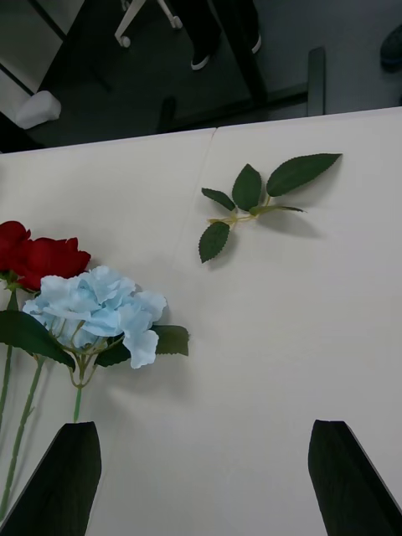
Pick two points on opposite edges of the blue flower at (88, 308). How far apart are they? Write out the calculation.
True span ≈ 12.0 cm
Edges: (41, 283), (157, 344)
Apparent span = √((157 − 41)² + (344 − 283)²) = 131 px
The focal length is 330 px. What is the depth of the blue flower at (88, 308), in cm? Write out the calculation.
Depth = focal length × true span / apparent span = 330 × 12.0 / 131 = 30.2 cm
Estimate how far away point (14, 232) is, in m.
0.379
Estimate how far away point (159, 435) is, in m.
0.296
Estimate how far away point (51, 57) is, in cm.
233.4
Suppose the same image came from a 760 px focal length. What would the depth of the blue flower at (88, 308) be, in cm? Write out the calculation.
Depth = focal length × true span / apparent span = 760 × 12.0 / 131 = 69.6 cm
